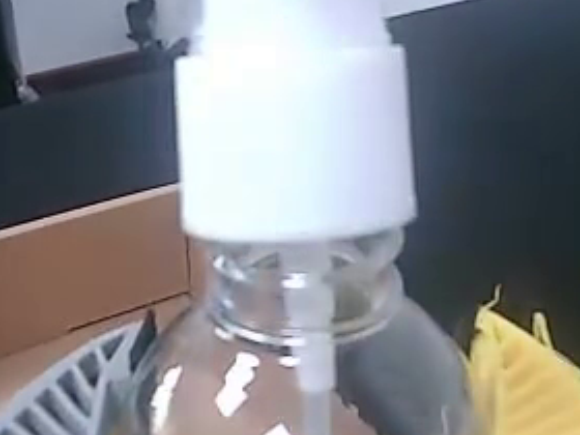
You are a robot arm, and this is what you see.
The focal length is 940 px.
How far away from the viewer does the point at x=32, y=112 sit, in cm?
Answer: 52.0 cm.
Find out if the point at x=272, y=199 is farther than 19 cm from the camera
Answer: No.
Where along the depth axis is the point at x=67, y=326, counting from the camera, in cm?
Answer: 35.2 cm.
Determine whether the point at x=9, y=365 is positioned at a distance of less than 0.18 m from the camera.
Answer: No.
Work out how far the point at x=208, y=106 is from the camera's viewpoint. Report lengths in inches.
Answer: 3.8 in.
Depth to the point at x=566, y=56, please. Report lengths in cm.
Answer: 58.3 cm.
